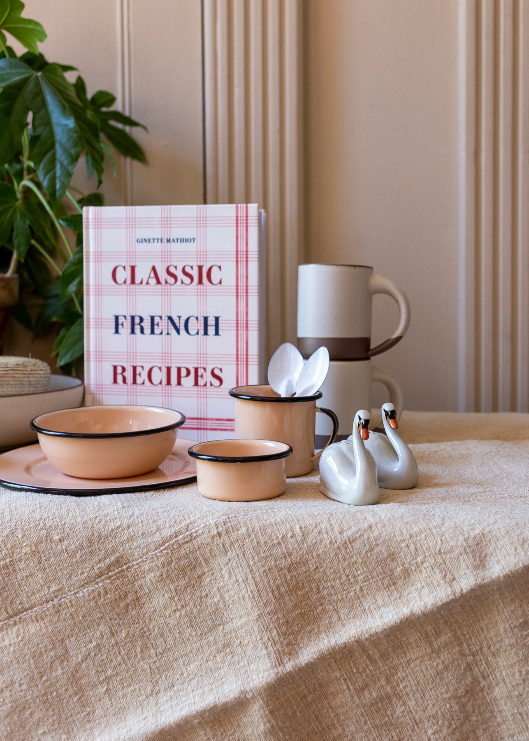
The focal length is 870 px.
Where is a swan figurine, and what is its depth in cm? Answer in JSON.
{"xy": [350, 467], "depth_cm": 77.3}
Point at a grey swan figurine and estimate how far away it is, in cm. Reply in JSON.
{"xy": [392, 454], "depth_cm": 82.2}
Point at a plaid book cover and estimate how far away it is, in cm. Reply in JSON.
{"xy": [174, 308], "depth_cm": 96.6}
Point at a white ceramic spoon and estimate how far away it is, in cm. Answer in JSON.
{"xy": [284, 369], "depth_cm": 90.6}
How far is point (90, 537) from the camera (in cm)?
70.9
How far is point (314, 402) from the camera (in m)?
0.839
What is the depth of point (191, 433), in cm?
96.2
